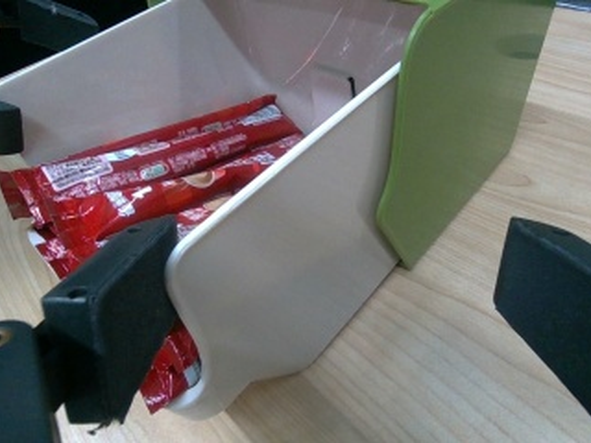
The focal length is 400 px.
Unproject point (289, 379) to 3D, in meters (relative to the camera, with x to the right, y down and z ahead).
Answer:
(-0.003, 0.069, 0.176)

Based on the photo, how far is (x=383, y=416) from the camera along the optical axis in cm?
16.1

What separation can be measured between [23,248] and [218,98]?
162 millimetres

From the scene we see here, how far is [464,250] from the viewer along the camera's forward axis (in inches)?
8.27

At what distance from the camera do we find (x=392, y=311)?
192 mm

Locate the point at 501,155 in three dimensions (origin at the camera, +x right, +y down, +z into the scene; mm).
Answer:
(124, -40, 240)

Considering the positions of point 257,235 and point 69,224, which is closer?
point 257,235

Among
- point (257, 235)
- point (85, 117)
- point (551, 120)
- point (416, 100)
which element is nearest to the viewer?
point (257, 235)

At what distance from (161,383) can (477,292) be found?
15.1 centimetres

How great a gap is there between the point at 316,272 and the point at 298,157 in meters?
0.050

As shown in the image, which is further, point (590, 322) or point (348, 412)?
point (348, 412)

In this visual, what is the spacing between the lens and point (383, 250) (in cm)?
17.5

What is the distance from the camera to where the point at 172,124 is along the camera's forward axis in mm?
204

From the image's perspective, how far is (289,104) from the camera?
231mm

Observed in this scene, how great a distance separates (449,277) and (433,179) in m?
0.059

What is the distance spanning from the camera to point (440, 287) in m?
0.197

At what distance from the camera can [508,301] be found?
0.093m

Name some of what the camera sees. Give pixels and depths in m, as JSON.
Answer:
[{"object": "sachets", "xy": [139, 185], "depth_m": 0.178}, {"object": "tray wall", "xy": [294, 268], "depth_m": 0.111}]
